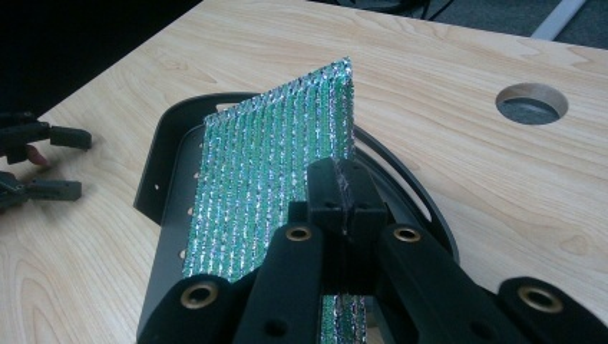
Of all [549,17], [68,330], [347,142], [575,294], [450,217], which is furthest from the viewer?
[549,17]

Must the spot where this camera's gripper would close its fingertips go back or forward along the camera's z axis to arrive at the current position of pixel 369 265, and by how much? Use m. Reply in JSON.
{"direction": "back", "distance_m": 0.032}

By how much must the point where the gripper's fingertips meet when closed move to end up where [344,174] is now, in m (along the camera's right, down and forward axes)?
(0.004, -0.006, -0.016)

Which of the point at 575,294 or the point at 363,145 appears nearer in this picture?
the point at 575,294

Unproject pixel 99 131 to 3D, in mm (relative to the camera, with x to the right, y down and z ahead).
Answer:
(-266, -53, 405)

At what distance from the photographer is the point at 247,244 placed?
0.128 m

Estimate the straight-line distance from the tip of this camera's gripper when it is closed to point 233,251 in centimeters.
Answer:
5.1

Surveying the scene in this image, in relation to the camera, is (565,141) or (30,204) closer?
(565,141)

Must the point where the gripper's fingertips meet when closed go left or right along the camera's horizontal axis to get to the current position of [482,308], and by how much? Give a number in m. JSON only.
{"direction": "right", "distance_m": 0.021}

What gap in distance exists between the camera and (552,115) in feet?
0.855

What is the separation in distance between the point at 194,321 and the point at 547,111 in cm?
32.1

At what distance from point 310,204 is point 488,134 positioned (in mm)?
226

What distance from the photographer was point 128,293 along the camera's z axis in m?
0.250

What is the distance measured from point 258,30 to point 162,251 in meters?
0.333

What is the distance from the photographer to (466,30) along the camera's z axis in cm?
33.0

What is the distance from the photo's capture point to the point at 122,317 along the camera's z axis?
0.784 feet

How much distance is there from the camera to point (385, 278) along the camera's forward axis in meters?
0.073

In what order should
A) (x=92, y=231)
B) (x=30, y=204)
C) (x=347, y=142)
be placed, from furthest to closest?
(x=30, y=204)
(x=92, y=231)
(x=347, y=142)

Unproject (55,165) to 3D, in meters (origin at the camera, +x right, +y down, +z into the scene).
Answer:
(-0.309, -0.008, 0.385)

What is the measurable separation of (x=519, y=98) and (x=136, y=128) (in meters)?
0.416

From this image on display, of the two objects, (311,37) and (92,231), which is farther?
(311,37)

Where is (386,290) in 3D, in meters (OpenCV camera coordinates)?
(0.019, 0.028, 0.072)

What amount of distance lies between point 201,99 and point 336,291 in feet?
0.916

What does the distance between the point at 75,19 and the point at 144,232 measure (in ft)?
1.898

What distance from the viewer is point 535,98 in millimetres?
275

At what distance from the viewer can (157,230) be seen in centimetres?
28.1

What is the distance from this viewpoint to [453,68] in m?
0.302
